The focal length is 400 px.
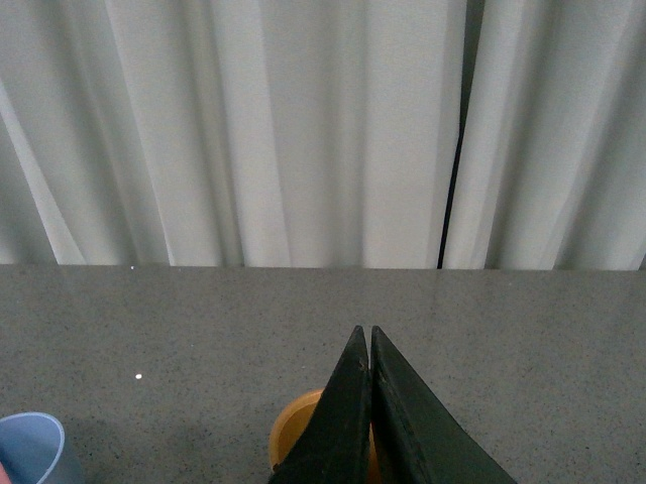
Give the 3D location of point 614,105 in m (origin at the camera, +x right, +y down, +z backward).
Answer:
(0.387, -0.189, -0.530)

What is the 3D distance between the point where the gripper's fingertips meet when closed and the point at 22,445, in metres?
0.318

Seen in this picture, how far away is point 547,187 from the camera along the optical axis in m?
0.574

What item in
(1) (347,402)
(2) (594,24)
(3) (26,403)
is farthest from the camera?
(2) (594,24)

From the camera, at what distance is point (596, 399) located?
0.419 meters

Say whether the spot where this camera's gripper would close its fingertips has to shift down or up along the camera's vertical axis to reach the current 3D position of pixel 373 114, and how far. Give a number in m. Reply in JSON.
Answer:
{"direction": "up", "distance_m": 0.195}

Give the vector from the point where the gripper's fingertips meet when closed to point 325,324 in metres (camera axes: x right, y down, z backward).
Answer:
(-0.005, 0.079, -0.430)

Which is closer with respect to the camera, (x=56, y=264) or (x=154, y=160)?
(x=154, y=160)

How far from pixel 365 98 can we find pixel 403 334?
0.308 metres

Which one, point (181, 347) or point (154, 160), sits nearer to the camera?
point (181, 347)

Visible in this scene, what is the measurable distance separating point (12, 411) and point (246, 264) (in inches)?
14.13

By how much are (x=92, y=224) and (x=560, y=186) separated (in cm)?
70.6

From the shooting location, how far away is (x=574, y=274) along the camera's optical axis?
0.628 m

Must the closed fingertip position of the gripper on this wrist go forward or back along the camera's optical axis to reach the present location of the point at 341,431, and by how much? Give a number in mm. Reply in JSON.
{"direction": "back", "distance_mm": 34}

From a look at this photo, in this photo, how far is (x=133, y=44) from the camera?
46.8 cm

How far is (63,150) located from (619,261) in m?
0.851

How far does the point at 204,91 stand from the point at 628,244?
0.668 meters

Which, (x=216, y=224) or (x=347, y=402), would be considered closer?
(x=347, y=402)

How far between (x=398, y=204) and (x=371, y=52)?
208mm

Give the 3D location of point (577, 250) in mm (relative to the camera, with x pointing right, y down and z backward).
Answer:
(422, 6, -661)

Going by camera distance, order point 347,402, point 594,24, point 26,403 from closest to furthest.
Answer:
point 347,402 → point 26,403 → point 594,24

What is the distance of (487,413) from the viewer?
15.97 inches

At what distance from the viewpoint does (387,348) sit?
8.9 cm

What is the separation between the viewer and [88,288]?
612 millimetres

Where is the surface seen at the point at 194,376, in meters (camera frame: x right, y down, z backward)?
(-0.147, 0.148, -0.455)

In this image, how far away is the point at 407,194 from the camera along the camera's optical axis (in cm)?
57.8

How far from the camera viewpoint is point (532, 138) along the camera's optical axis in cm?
55.9
